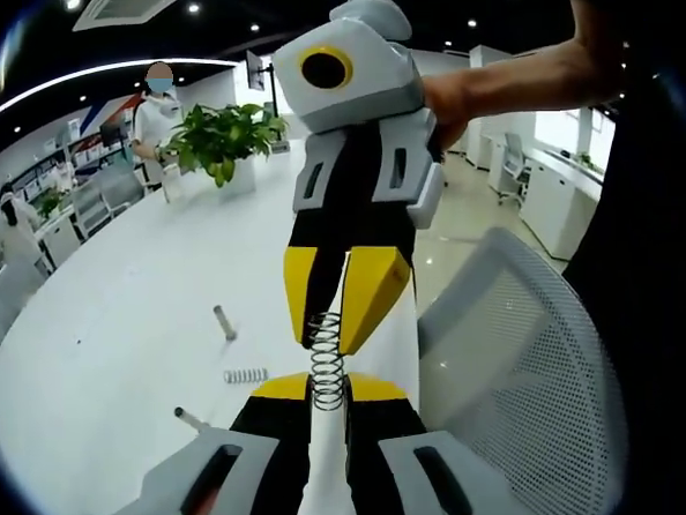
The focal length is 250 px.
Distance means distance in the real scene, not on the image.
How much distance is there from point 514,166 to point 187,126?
3190mm

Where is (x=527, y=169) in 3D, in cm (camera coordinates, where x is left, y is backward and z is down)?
(-219.0, -214.7, -104.9)

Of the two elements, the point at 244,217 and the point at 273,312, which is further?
the point at 244,217

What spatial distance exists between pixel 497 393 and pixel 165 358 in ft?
1.40

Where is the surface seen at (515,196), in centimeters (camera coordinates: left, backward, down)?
(-229.4, -258.1, -80.9)

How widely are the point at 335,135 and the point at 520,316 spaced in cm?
23.5

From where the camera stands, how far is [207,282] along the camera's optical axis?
38.9cm

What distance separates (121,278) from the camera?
15.61 inches

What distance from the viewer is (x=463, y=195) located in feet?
9.43

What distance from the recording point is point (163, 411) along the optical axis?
191mm

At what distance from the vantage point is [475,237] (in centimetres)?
203.7

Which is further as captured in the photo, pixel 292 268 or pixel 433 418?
pixel 433 418

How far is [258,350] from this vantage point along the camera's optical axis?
28.2 cm

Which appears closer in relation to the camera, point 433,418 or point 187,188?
point 433,418

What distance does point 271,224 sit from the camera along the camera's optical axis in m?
0.56

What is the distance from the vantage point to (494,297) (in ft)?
0.75

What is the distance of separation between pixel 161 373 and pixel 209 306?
13.7cm

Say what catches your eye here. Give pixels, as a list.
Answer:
- spring (329, 368)
